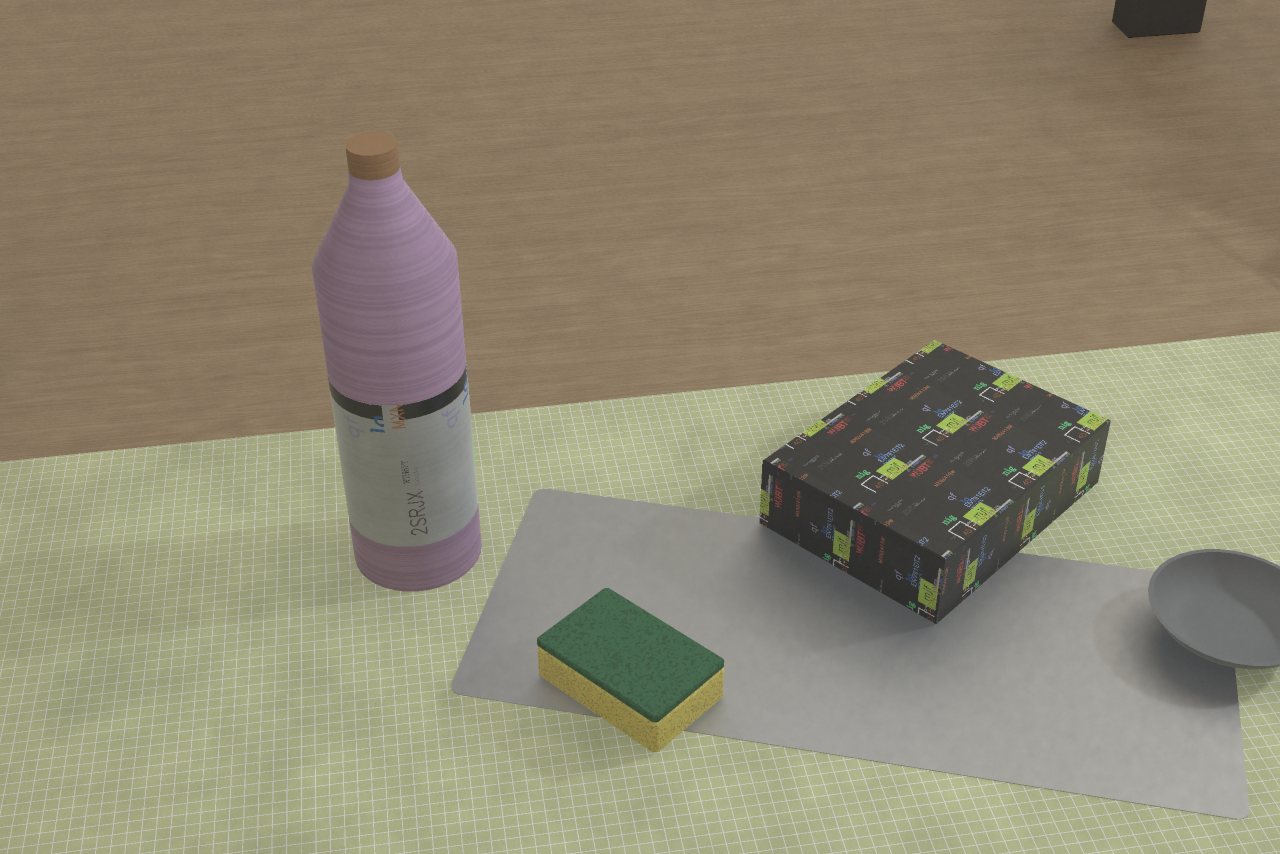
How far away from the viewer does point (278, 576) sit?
1104 millimetres

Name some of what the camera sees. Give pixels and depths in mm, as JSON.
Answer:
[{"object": "bowl", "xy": [1221, 606], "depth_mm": 1068}, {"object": "bottle", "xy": [398, 377], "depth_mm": 987}]

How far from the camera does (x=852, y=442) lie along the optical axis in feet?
3.691

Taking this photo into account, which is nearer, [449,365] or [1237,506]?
[449,365]

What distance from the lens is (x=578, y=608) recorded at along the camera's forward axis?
1028 millimetres

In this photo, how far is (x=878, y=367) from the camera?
2.745 m

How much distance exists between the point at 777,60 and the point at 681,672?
295.2 cm

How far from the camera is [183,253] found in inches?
120.53

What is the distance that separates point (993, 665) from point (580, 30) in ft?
10.125

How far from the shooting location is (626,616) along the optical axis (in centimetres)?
102.2

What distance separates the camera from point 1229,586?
1079mm

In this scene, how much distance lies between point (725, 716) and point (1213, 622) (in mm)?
330

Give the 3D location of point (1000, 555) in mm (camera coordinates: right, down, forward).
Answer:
(244, 87, 1095)

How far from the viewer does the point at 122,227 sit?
10.307ft

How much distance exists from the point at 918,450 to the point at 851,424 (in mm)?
53

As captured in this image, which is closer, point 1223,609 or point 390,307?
point 390,307

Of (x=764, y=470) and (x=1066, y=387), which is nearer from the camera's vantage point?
(x=764, y=470)

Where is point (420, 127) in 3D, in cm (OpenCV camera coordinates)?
(-47.2, -64.4, 348.0)
